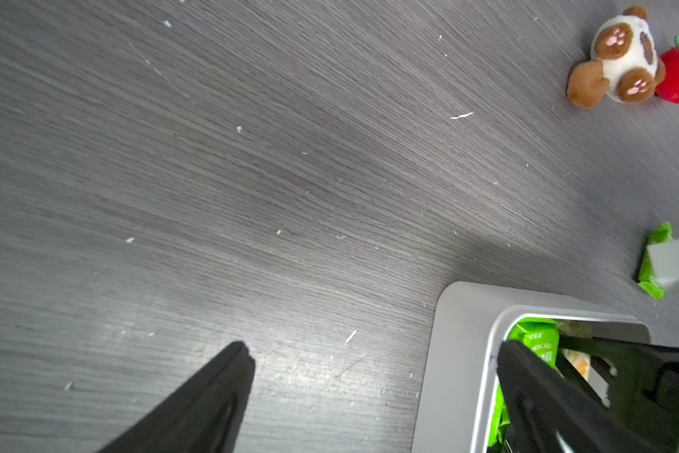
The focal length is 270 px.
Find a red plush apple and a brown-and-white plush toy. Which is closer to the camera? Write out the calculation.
Red plush apple: at (678, 84), depth ≈ 30.9 cm
Brown-and-white plush toy: at (625, 71), depth ≈ 25.0 cm
Depths: 25.0 < 30.9
Closer: brown-and-white plush toy
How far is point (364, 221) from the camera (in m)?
0.178
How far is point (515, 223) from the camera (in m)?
0.237
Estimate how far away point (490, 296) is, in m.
0.185
